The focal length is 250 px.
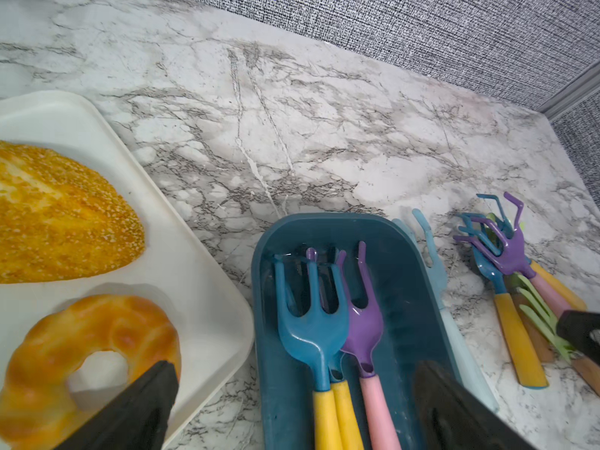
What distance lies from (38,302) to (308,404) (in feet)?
0.740

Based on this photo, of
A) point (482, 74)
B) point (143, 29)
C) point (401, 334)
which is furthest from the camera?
point (482, 74)

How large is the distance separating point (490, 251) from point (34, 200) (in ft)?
1.536

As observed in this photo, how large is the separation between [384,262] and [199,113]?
0.265 meters

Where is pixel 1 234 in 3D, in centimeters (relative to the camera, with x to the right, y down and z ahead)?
(-18.7, 0.5, 15.1)

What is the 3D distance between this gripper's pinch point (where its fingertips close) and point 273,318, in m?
0.135

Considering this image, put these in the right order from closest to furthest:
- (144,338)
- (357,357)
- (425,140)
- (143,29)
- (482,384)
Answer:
(144,338)
(357,357)
(482,384)
(143,29)
(425,140)

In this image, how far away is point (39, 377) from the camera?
0.490ft

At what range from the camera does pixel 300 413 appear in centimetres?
21.0

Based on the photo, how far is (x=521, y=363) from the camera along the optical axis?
300 mm

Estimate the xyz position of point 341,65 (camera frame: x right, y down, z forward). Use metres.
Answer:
(0.070, -0.252, 0.435)

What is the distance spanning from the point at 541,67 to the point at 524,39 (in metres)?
0.098

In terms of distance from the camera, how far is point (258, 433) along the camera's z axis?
19.8 cm

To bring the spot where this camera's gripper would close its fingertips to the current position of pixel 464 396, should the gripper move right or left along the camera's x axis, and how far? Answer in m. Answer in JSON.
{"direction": "right", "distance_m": 0.049}

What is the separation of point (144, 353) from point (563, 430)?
1.501ft

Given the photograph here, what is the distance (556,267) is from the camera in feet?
1.363

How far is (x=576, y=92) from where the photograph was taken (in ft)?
2.039

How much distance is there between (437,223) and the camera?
36.3cm

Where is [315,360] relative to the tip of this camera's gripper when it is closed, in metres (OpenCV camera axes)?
(0.016, 0.051, 0.108)

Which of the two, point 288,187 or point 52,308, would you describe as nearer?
point 52,308

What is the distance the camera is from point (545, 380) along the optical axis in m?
0.289

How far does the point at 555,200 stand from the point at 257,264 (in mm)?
600

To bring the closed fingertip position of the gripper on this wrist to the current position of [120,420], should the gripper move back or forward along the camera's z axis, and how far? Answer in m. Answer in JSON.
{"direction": "back", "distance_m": 0.028}

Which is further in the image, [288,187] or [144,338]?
[288,187]

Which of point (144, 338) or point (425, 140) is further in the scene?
point (425, 140)

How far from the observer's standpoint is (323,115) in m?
0.370

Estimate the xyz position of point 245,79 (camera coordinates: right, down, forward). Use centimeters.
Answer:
(-7.6, -18.7, 34.7)
